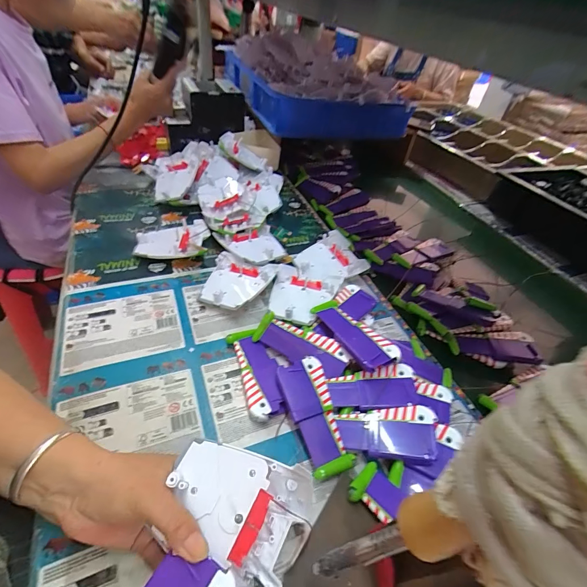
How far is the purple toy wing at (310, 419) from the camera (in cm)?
34.0
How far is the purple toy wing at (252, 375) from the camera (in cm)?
38.3
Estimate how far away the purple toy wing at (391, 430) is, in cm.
33.2
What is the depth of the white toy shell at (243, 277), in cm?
48.0
